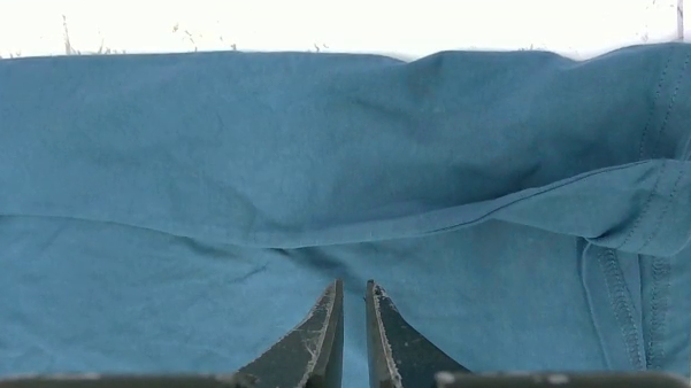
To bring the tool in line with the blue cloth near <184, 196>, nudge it left.
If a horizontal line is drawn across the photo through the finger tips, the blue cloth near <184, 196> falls above it.
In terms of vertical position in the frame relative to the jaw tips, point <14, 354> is further down.
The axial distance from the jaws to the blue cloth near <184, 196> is 11 cm.
